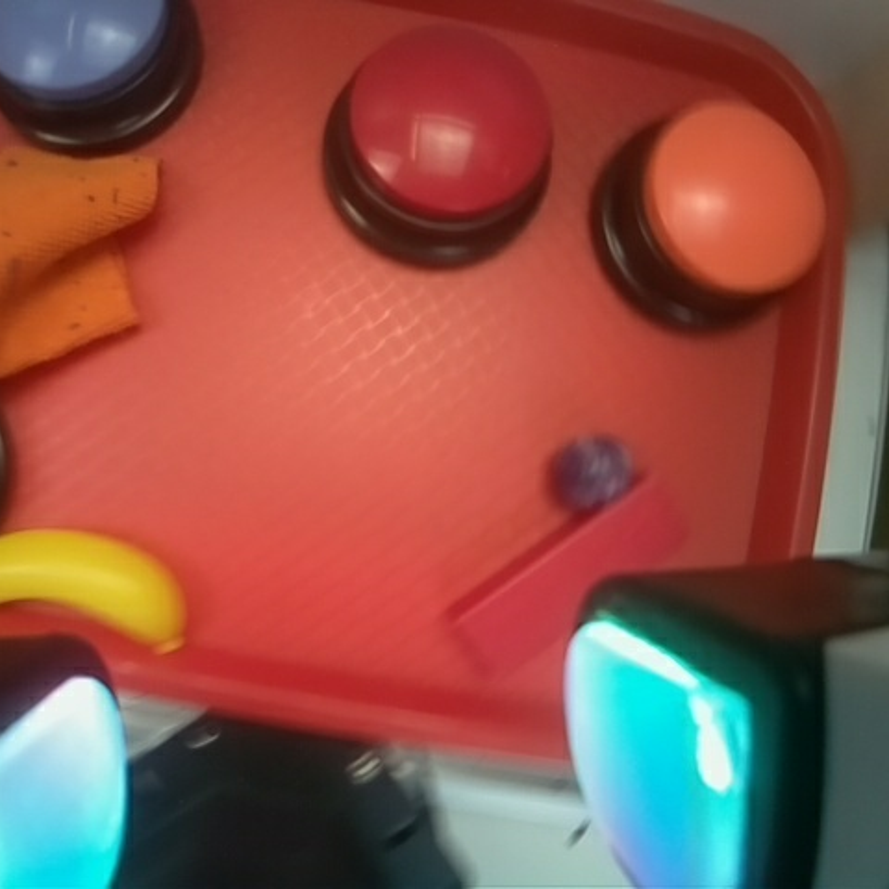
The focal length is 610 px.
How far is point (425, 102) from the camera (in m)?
0.200
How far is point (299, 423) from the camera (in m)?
0.230
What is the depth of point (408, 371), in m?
0.233
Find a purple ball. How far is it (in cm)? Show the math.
Position in the image: (593, 467)
Endpoints: (555, 490), (628, 453)
Apparent size = √((628 - 555)² + (490 - 453)²) = 82 px
Real size ≈ 2.8 cm
Distance from the camera = focal length × real size / apparent size = 610 × 2.8 / 82 = 20.8 cm
